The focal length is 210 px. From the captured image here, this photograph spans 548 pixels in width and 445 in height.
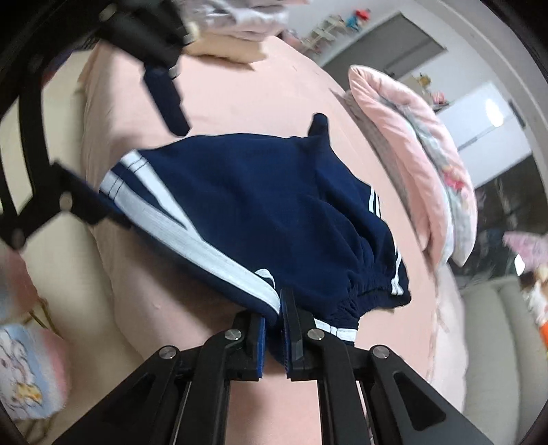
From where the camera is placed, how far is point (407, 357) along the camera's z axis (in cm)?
28.0

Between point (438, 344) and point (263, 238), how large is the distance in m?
0.675

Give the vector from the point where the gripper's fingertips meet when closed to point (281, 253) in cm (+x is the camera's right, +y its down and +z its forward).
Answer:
(0.4, -2.5, 1.5)

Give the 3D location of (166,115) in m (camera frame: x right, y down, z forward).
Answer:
(-0.068, -0.078, 0.105)

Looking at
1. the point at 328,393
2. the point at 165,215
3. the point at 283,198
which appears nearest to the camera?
the point at 328,393

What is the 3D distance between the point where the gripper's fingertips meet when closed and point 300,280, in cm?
2.4

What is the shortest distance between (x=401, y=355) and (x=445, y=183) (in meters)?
0.728

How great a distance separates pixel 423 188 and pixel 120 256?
852 mm

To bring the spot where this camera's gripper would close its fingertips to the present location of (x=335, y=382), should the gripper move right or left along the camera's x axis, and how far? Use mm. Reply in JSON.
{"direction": "right", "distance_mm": 17}

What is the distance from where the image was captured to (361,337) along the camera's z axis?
8.13 inches

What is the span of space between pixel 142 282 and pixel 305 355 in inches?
3.66

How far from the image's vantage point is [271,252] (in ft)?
0.463

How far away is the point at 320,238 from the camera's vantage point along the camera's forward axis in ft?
0.564

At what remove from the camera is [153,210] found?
0.090m

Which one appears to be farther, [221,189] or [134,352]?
[221,189]

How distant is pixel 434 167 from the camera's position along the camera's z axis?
0.639 meters

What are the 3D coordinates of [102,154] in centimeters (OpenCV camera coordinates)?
(-12.1, -5.9, 10.4)

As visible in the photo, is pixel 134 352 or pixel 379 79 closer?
pixel 134 352

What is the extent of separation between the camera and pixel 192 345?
4.08 inches

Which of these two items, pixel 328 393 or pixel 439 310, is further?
pixel 439 310

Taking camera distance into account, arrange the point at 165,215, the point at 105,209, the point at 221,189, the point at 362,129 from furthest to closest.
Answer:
the point at 362,129
the point at 221,189
the point at 165,215
the point at 105,209

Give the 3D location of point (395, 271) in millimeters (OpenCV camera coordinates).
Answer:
(186, 53, 281)

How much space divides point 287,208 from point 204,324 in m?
0.108

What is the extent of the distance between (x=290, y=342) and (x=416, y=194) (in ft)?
2.746

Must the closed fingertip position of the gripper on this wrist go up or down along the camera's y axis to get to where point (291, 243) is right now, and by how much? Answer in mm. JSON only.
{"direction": "up", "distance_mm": 32}

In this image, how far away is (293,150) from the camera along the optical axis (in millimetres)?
224

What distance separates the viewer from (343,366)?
0.188 ft
